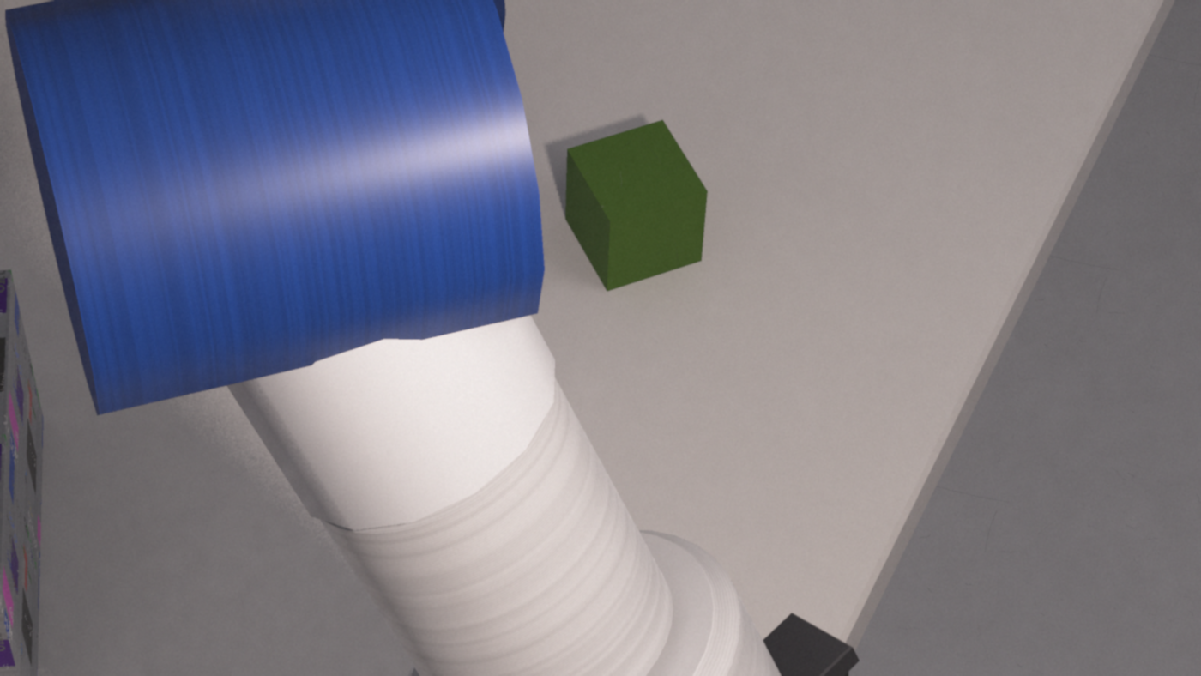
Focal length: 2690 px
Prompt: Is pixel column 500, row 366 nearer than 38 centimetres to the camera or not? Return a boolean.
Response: false

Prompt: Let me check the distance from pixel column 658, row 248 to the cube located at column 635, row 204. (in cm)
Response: 2.3 centimetres

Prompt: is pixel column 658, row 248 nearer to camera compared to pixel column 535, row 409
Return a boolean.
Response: false

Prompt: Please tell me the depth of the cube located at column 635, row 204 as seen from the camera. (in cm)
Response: 90.0 centimetres

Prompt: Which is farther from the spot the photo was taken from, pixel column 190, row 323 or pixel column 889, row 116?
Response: pixel column 889, row 116

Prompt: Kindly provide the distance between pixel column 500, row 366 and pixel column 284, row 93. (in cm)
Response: 7.9 centimetres

